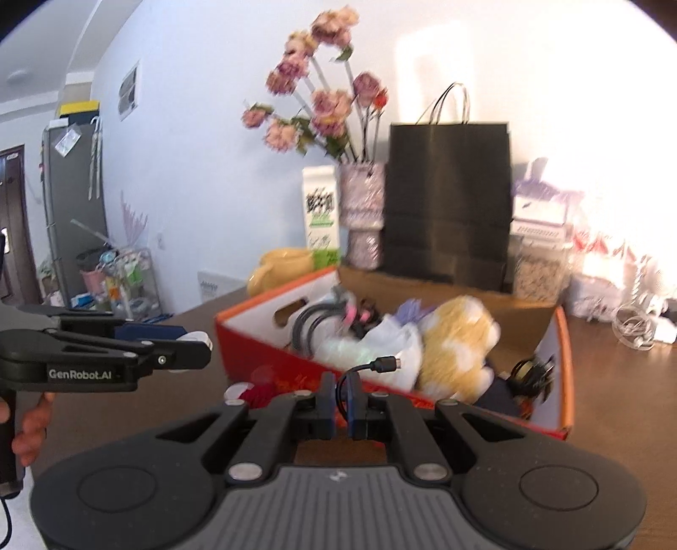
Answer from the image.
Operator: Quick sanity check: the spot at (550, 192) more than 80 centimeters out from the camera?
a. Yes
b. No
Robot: b
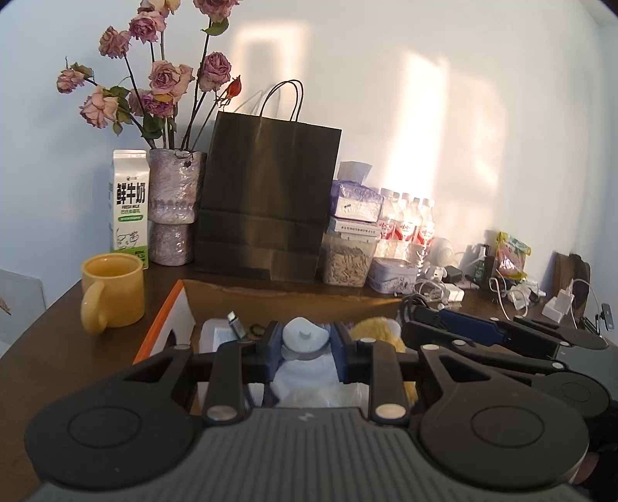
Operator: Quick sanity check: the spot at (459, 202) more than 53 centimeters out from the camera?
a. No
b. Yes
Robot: b
